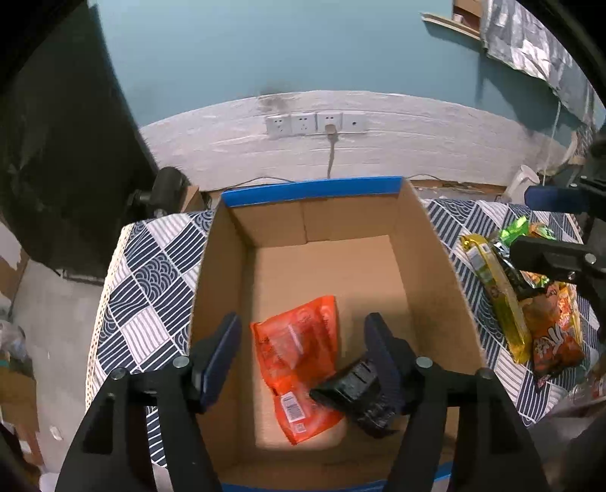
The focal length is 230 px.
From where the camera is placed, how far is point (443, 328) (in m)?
0.187

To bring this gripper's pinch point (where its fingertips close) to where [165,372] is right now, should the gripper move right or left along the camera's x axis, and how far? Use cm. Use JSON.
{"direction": "left", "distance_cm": 4.8}

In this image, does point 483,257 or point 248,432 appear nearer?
point 248,432

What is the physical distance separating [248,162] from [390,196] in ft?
2.322

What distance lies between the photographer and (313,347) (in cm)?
23.4

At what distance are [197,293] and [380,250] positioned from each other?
25.0 centimetres

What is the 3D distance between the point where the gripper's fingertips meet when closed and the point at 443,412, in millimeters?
94

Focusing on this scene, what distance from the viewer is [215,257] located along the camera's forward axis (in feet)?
0.768

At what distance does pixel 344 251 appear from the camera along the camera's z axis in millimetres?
330

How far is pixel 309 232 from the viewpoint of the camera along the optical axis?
32.6 cm

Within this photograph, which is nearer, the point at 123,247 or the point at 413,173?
the point at 123,247

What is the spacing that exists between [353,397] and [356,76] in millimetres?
785

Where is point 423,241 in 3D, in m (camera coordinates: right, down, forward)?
(0.129, -0.015, 0.222)

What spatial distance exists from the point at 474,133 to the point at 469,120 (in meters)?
0.073

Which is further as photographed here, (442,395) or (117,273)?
(117,273)

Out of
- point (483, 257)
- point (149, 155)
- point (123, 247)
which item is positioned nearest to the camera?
point (483, 257)

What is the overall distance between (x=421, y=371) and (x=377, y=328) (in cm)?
3.3

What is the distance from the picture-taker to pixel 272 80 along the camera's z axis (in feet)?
1.860

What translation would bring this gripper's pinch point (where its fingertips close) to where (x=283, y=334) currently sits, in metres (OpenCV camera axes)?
(-0.020, 0.054, 0.119)

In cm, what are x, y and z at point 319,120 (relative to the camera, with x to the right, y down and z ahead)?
(5.9, -45.6, 68.9)

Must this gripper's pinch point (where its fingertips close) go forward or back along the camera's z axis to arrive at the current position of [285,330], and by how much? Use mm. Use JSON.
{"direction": "forward", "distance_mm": 121}

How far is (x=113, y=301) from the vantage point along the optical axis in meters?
0.294

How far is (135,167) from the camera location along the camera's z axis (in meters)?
0.669

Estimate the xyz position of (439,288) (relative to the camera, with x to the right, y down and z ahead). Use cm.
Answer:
(13.3, 3.2, 19.5)

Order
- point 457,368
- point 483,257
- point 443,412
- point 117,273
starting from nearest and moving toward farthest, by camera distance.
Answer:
point 443,412, point 457,368, point 483,257, point 117,273

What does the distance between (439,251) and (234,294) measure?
232 mm

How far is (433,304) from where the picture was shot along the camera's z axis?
0.207 meters
